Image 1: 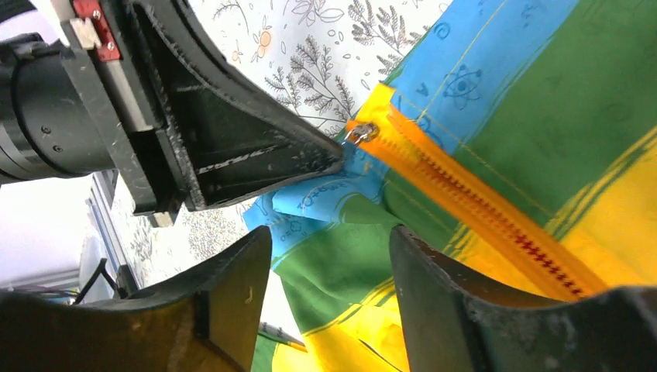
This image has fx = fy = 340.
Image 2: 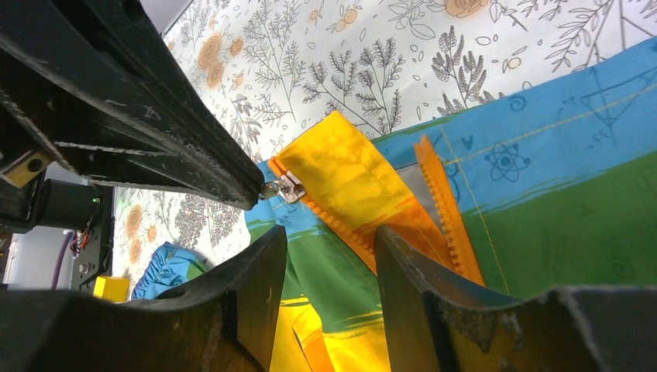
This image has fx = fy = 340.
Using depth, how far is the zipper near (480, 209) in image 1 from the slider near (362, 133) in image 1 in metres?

0.075

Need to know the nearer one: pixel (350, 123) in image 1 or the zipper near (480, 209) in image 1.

zipper near (480, 209) in image 1

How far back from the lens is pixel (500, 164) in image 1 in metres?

0.145

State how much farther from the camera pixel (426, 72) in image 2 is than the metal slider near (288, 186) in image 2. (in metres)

0.066

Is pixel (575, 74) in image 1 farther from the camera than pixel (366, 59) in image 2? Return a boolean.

False

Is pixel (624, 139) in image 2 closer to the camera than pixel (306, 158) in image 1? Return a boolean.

True

